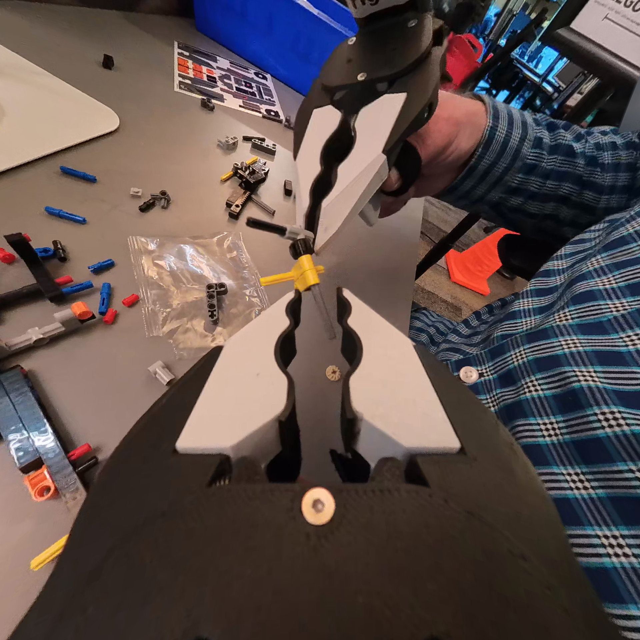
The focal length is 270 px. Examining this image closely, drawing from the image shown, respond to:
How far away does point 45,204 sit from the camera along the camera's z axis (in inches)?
7.96

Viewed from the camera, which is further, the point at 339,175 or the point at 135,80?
the point at 135,80

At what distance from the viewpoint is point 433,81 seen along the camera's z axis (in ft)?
0.477

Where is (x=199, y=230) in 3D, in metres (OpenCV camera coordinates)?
(-0.109, -0.081, 0.244)

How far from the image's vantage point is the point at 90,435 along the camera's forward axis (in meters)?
0.145

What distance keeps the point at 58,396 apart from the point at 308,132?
0.216m

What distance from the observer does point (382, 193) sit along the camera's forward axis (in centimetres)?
19.1

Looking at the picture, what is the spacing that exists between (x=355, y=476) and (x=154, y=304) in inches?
7.32

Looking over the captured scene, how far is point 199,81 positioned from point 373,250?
0.346 m

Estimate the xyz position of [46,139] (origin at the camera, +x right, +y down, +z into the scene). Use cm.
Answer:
(-23.2, -15.3, 22.8)

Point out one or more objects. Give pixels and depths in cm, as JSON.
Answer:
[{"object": "grey axle", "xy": [323, 311], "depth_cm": 15.9}, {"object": "grey counter", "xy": [166, 145], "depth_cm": 28.5}, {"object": "blue bin", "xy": [277, 38], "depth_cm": 43.7}, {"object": "sticker sheet", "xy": [225, 78], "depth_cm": 41.3}, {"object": "small lego assembly", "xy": [304, 273], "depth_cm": 14.1}, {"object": "black gear", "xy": [300, 247], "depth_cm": 14.1}]

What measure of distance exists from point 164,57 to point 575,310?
0.558m

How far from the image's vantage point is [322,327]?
23.9 centimetres

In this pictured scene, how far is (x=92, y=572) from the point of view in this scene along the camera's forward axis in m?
0.045

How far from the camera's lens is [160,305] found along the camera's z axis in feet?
0.636

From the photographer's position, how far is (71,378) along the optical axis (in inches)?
6.08

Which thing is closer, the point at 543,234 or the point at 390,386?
the point at 390,386

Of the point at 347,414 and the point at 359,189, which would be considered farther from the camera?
the point at 359,189
